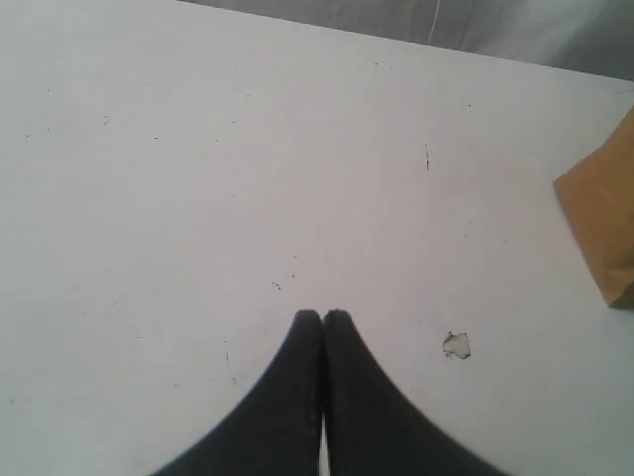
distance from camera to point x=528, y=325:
38.0 cm
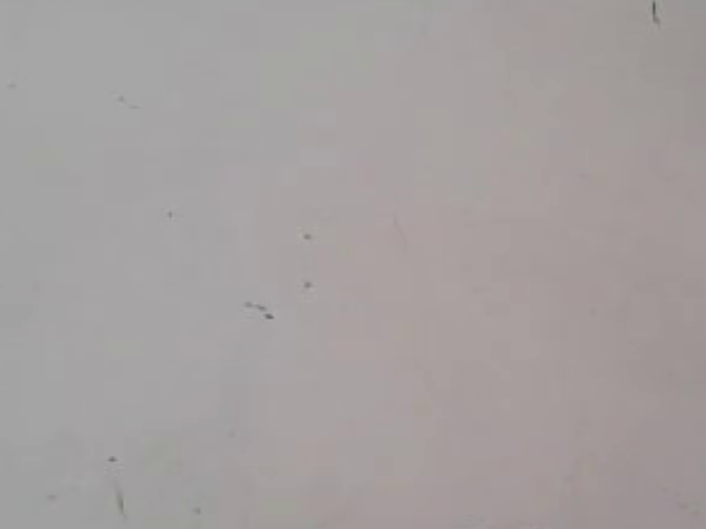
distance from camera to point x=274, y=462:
28.7 cm
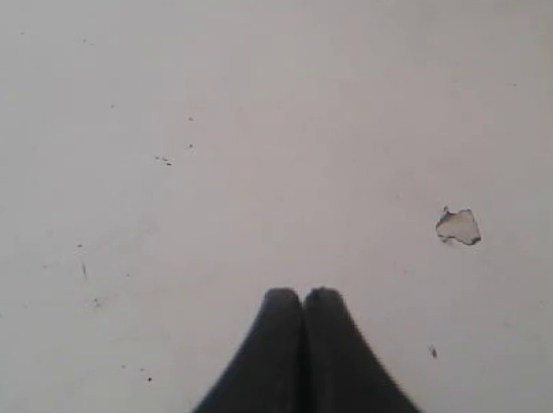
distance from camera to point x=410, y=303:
28.2 cm
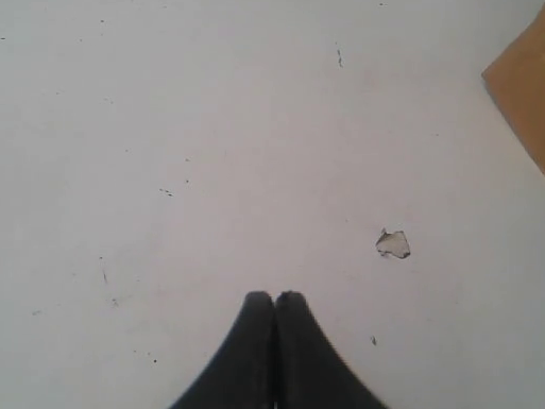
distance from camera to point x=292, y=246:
30.4 cm
